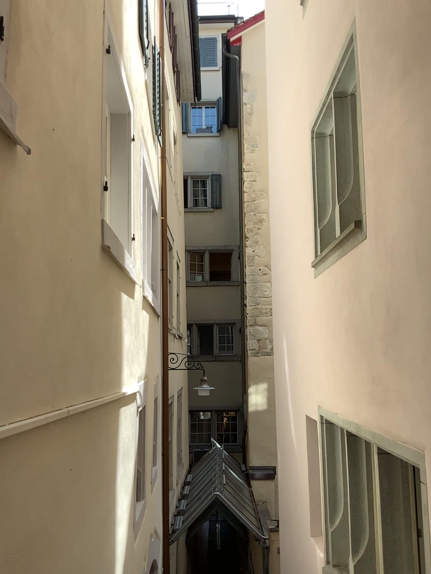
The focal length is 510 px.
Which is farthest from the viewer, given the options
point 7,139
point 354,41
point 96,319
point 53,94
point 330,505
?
point 330,505

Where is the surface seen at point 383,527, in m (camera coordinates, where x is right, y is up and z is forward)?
(1.00, -1.43, 3.01)

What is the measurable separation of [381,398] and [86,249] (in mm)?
1808

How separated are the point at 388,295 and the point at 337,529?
2576mm

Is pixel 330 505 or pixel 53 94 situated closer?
pixel 53 94

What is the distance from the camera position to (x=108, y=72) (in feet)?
14.0

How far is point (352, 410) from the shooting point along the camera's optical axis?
3460mm

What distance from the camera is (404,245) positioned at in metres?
2.49

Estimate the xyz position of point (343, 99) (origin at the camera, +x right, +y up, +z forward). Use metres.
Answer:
(0.96, 1.41, 3.85)

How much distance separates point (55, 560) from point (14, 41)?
1969mm

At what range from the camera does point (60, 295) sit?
2.19m

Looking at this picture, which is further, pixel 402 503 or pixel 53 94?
pixel 402 503

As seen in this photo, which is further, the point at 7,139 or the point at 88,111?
the point at 88,111

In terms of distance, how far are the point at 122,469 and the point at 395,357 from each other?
2.00 meters

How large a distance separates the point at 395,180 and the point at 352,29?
1314mm

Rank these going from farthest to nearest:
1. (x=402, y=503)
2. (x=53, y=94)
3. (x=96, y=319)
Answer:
(x=96, y=319), (x=402, y=503), (x=53, y=94)

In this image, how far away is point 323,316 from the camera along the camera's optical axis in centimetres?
436

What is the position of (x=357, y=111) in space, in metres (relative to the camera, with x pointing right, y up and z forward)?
(0.90, 1.12, 3.24)

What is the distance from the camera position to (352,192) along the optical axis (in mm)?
3630

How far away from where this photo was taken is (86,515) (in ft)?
8.50

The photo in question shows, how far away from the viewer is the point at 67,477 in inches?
88.9

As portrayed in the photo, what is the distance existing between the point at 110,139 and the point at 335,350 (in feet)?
8.48

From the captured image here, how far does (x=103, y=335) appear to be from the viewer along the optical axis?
10.1ft
